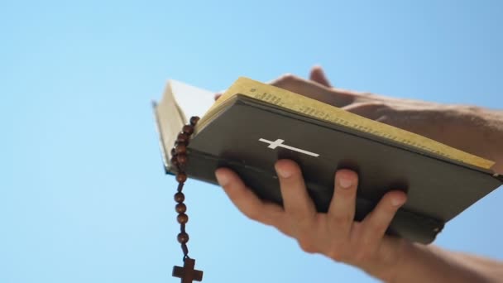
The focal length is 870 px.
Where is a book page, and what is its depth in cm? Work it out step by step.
Location: (342, 119)
Edge pixels: (227, 89), (493, 164)
Apparent span = √((493 - 227)² + (164 - 89)²) = 276 px
True span ≈ 19.3 cm
Depth = focal length · true span / apparent span = 870 · 19.3 / 276 = 60.8 cm
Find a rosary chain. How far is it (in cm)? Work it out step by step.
Location: (182, 179)
Edge pixels: (184, 258), (192, 117)
Apparent span = √((192 - 184)² + (258 - 117)²) = 141 px
True span ≈ 11.3 cm
Depth = focal length · true span / apparent span = 870 · 11.3 / 141 = 69.7 cm
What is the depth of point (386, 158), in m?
0.649
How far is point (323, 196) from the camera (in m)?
0.731
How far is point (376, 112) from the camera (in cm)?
78.7
